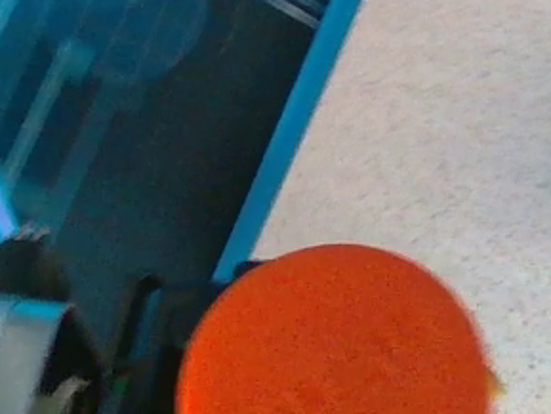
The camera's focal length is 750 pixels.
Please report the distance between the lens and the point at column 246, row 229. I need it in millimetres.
793 mm.
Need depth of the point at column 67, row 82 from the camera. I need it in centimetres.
72.3 cm.
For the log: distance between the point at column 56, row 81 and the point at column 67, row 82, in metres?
0.011 m.
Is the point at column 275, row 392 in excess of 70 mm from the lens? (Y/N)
Y.
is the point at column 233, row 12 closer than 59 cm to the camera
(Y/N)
N.
